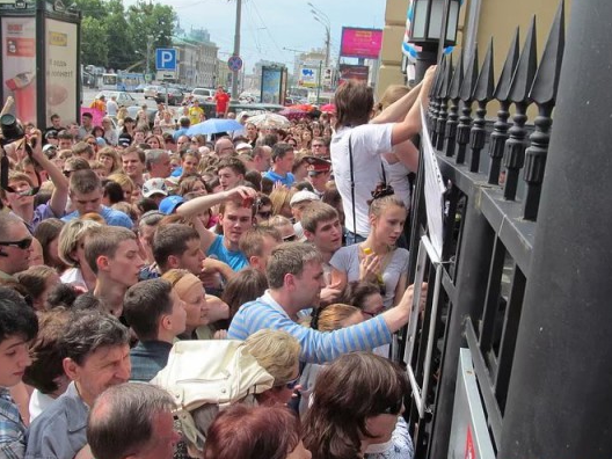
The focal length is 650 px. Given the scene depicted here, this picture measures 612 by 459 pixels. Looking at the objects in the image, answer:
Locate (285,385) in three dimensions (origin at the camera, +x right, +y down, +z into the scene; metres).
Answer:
(-0.08, 0.65, 2.72)

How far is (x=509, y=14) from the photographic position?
9.32 m

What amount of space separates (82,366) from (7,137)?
3.68 m

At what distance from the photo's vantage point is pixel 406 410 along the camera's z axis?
304 centimetres

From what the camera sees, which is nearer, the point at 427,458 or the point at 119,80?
the point at 427,458

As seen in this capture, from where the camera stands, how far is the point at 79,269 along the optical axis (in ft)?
13.5

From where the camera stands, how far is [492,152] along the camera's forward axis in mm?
1419

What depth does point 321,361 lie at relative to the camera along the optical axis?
284cm

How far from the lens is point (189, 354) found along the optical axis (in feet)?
8.15

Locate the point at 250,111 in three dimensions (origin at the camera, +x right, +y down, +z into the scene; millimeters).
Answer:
(-2457, -5253, 29004)

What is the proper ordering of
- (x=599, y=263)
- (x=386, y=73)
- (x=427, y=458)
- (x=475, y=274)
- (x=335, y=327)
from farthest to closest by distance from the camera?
(x=386, y=73), (x=335, y=327), (x=427, y=458), (x=475, y=274), (x=599, y=263)

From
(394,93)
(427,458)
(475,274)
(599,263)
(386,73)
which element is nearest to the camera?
(599,263)

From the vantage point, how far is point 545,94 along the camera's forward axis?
1.05 meters

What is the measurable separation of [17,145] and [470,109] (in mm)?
7890

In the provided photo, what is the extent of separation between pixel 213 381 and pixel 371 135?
158cm

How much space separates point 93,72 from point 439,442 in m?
70.3

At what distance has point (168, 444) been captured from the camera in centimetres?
209

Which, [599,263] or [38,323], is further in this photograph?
[38,323]

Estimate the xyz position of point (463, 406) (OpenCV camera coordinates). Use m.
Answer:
(0.32, 0.36, 1.31)

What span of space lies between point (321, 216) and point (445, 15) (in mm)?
1712

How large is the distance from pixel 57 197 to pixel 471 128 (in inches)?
192

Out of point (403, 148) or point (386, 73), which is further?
point (386, 73)

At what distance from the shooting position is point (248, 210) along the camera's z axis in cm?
469
